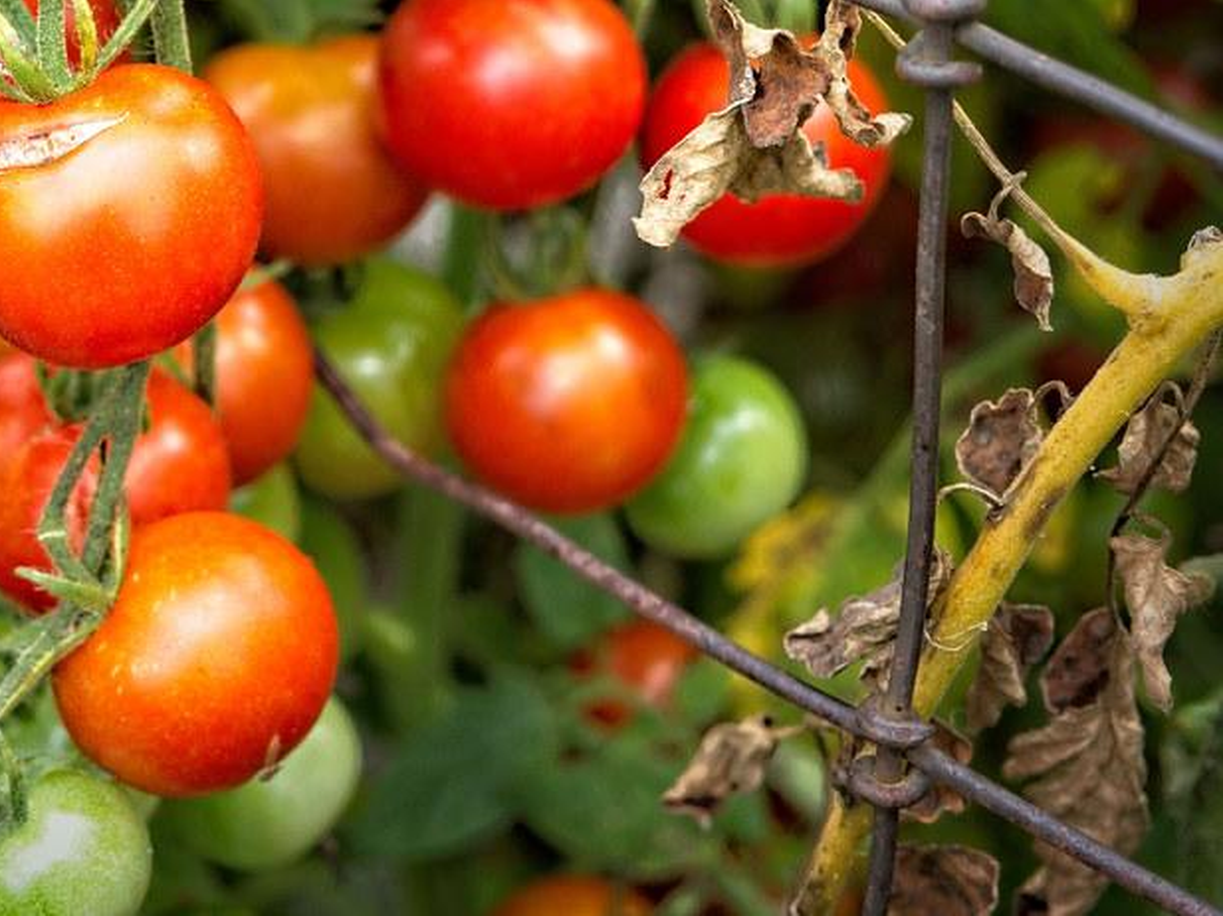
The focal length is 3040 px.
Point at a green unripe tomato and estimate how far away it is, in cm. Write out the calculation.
Pixel: (381, 377)
Edges: (335, 496), (419, 272)
Apparent size = √((419 − 335)² + (496 − 272)²) = 239 px
Real size ≈ 5.7 cm
Depth = focal length × real size / apparent size = 3040 × 5.7 / 239 = 72.5 cm
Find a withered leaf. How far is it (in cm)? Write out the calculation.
Pixel: (1154, 605)
Edges: (1144, 534), (1164, 708)
Apparent size = √((1164 − 1144)² + (708 − 534)²) = 175 px
Real size ≈ 3.1 cm
Depth = focal length × real size / apparent size = 3040 × 3.1 / 175 = 53.9 cm
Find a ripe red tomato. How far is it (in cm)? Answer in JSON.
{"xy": [100, 215], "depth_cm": 49.0}
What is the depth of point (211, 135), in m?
0.499
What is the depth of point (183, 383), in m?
0.601
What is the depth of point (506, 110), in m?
0.615
